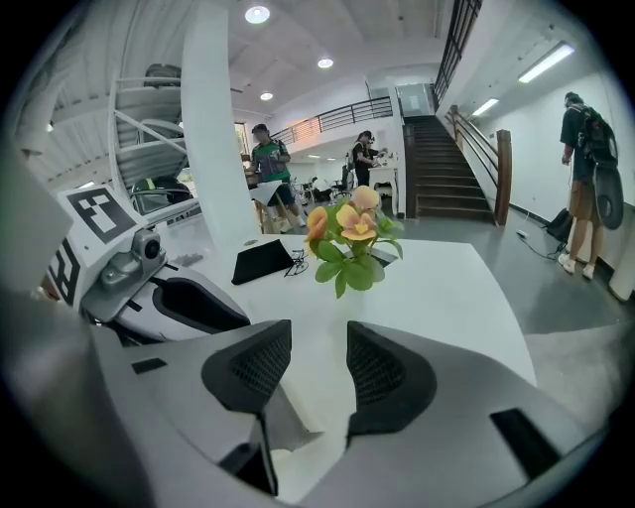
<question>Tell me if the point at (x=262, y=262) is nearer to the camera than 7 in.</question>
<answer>no</answer>
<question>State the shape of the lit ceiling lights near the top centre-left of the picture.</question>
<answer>They are round.</answer>
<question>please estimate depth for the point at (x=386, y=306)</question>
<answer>7.5 in</answer>
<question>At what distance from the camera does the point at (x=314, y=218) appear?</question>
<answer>6.9 in</answer>
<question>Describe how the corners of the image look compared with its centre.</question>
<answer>Dark and vignetted, with fisheye distortion.</answer>
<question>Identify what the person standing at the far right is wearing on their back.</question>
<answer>It is a dark backpack.</answer>
